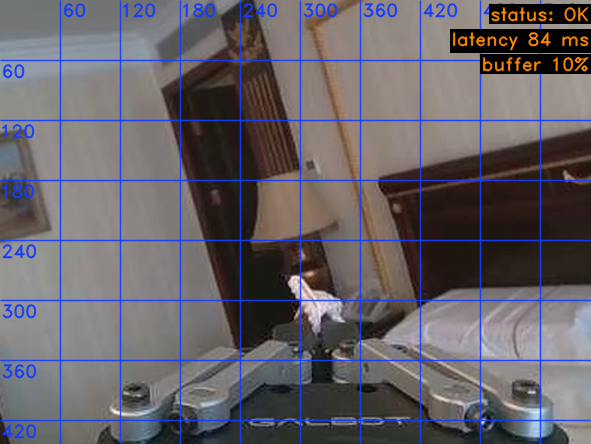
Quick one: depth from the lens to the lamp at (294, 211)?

8.9 feet

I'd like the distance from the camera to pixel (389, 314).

8.7 feet

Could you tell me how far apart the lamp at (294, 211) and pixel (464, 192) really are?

2.6 feet

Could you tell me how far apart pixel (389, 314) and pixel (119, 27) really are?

8.0 feet

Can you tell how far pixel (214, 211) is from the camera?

12.8 feet

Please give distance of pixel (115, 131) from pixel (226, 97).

2.5 feet

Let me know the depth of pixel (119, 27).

11.9 feet

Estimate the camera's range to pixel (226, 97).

12.5 feet

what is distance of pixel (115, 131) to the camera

12.1 feet

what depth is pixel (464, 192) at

7.6 feet

